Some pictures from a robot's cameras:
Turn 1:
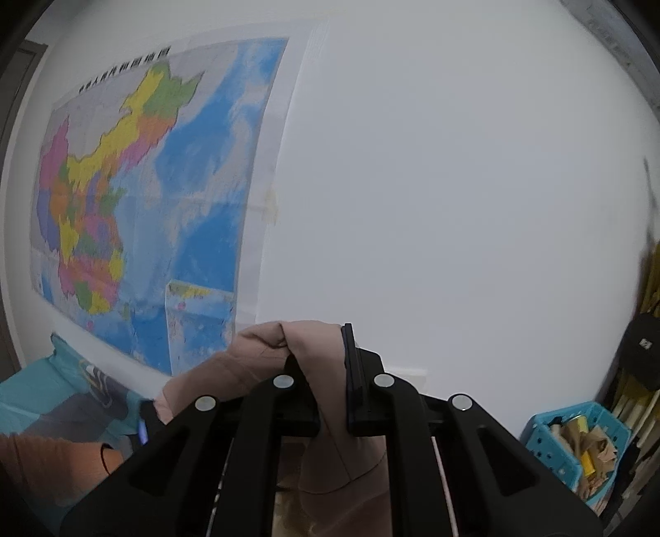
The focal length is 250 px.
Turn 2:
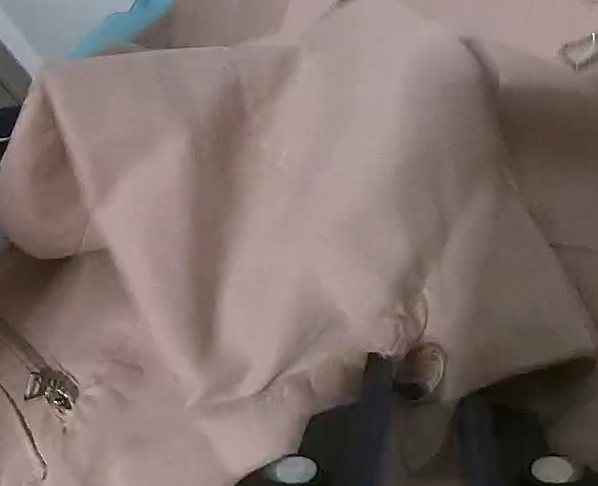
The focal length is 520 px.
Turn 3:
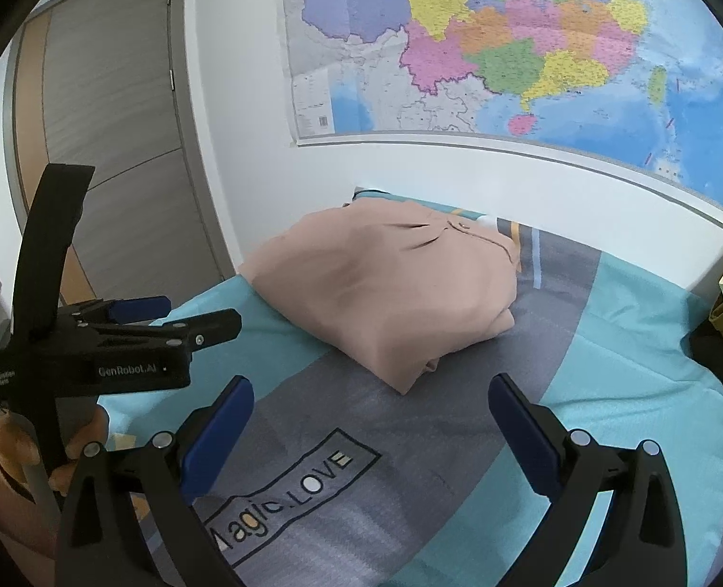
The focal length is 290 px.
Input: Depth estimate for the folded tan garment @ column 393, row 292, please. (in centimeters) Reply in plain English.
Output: That's 25.0 cm.
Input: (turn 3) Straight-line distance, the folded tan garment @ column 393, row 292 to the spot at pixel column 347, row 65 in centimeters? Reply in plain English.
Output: About 41.4 cm apart.
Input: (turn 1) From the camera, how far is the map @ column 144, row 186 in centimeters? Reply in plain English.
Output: The camera is 34.2 cm from the map @ column 144, row 186.
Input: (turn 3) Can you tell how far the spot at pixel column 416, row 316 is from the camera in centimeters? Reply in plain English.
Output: I'd say 22.6 cm.
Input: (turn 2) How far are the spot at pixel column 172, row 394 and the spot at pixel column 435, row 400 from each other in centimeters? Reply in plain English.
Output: approx 9.1 cm
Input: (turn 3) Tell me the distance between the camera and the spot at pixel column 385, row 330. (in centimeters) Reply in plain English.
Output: Somewhere near 22.3 cm.
